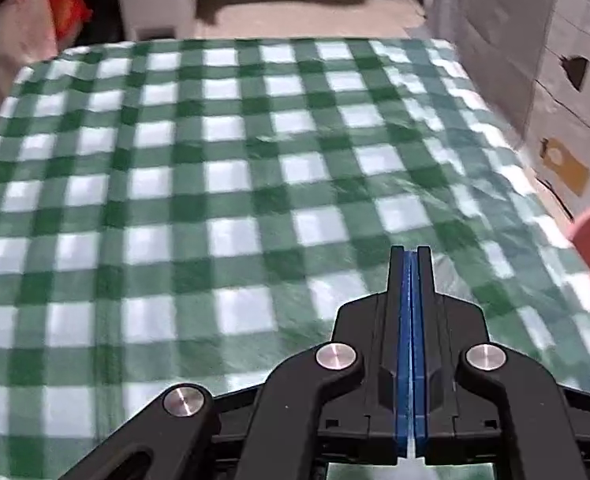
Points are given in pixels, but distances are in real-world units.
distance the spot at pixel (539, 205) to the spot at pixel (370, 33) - 36.7 inches
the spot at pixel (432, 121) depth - 16.0 inches
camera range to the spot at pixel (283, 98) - 16.9 inches
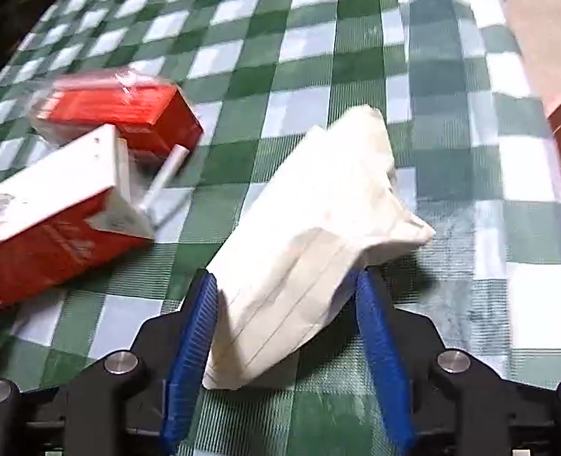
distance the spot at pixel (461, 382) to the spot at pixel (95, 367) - 2.7 inches
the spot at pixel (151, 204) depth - 8.0 inches
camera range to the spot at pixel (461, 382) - 2.8 inches
